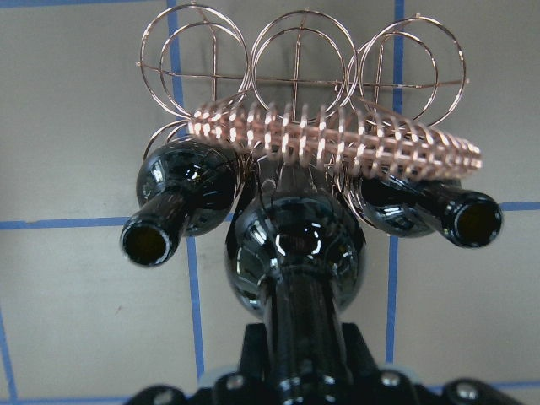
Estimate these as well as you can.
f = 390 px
- the spot at (67, 341) distance to camera (mm): 485
- range to the spot at (329, 239) (mm): 170
- the spot at (461, 48) camera depth (mm): 410
- depth gap the spot at (10, 276) vs the spot at (321, 291) (mm): 328
